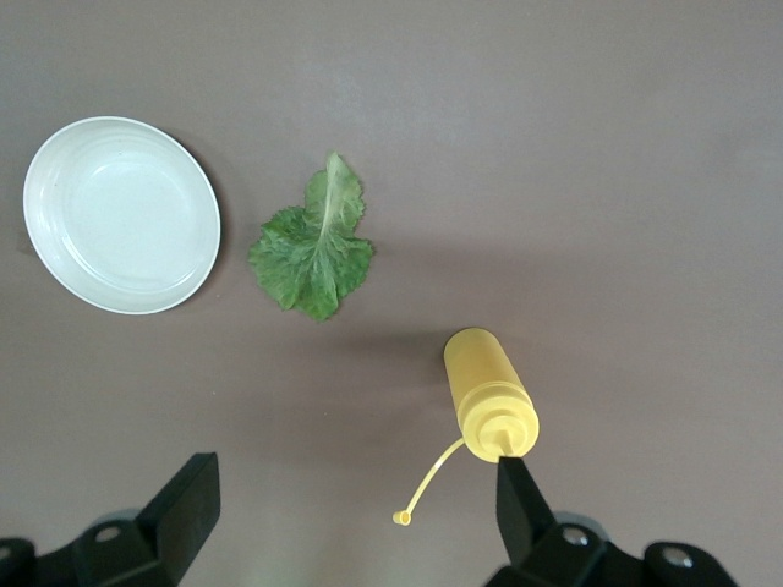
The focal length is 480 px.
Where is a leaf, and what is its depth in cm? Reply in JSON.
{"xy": [308, 259], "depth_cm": 50.5}
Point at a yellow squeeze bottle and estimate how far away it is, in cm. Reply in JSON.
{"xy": [496, 415], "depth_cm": 36.7}
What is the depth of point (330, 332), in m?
0.529
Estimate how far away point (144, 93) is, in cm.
46.6
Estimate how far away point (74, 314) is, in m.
0.526
